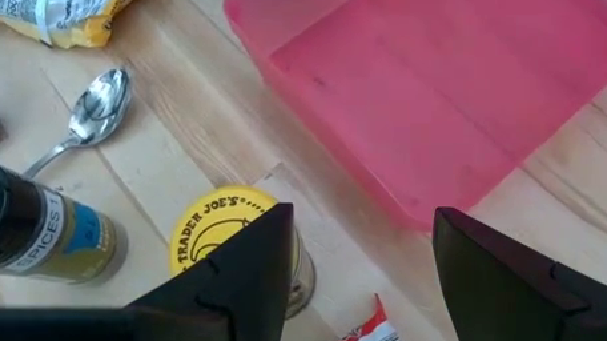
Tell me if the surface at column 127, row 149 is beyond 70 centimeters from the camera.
no

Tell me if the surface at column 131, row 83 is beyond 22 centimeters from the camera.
yes

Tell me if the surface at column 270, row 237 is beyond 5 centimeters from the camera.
yes

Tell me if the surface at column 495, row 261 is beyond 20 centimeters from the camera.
no

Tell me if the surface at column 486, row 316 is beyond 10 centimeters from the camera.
no

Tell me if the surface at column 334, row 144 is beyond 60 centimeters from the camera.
no

